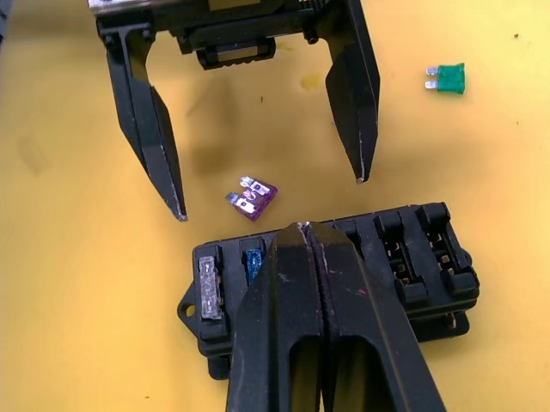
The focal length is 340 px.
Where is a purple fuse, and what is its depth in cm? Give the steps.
Position in the image: (253, 198)
Opposite edges: (239, 210), (262, 181)
Span in pixels = sqrt((262 - 239)^2 + (210 - 181)^2) = 37 px
True span: about 1.7 cm
Depth = focal length * true span / span in pixels = 340 * 1.7 / 37 = 15.6 cm
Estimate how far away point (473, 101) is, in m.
0.17
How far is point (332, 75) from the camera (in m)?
0.14
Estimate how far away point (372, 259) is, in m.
0.11
